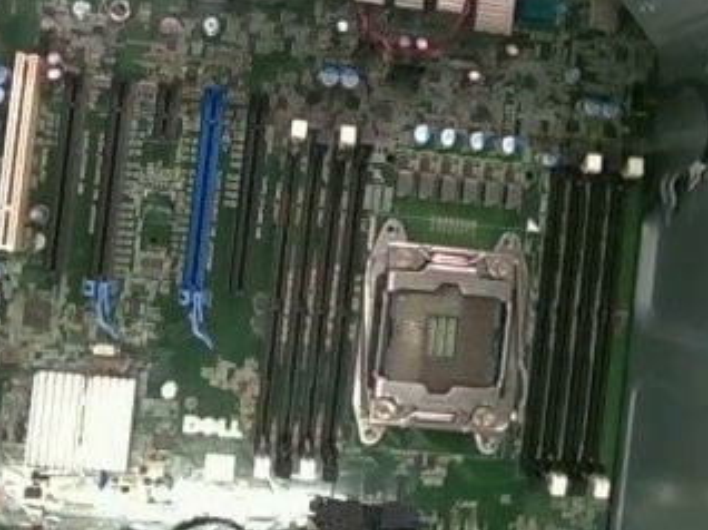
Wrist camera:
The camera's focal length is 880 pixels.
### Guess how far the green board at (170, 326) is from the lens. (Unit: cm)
39 centimetres

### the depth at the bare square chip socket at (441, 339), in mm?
410 millimetres

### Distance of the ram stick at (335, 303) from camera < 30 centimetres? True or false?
False

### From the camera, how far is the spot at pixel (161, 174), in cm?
39 centimetres

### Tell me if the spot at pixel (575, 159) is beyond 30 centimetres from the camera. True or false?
True

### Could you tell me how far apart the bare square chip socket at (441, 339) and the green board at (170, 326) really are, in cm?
12 centimetres

